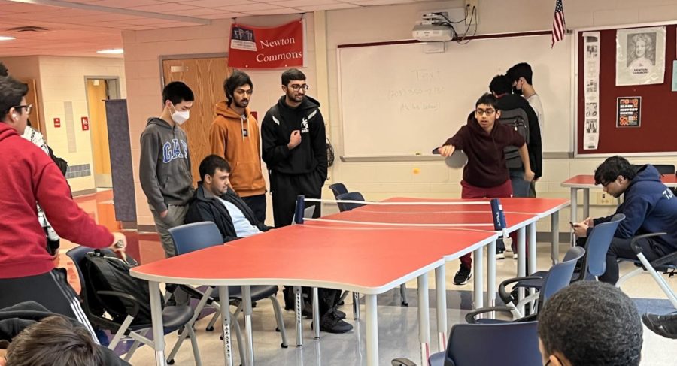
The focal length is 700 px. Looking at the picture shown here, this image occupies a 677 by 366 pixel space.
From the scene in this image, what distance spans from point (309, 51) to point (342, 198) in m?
2.86

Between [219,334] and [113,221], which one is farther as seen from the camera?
[113,221]

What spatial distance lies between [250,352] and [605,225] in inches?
78.1

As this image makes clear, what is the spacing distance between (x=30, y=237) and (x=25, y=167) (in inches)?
11.0

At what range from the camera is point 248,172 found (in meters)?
4.96

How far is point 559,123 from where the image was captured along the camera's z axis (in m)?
6.75

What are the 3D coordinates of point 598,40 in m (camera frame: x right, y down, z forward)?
(2.41, -1.32, 6.52)

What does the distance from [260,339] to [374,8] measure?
398 centimetres

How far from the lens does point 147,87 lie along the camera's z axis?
27.7ft

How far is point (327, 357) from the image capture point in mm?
4125

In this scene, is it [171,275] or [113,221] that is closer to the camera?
[171,275]

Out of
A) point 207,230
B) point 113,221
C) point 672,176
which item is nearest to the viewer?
point 207,230

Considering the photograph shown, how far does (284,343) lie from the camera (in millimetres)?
4344

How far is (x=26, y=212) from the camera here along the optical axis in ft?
9.10

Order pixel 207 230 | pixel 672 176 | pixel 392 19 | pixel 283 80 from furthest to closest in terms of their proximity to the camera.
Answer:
pixel 392 19 → pixel 672 176 → pixel 283 80 → pixel 207 230

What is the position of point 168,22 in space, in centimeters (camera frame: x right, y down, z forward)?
(-187, -176, 771)

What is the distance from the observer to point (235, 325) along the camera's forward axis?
3.94 m

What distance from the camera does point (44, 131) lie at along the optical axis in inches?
478

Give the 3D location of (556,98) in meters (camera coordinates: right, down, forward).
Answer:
(2.08, -0.81, 6.72)

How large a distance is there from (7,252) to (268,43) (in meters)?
5.25

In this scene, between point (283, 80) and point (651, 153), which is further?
point (651, 153)

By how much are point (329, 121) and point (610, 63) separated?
112 inches

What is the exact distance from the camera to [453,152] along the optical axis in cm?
522
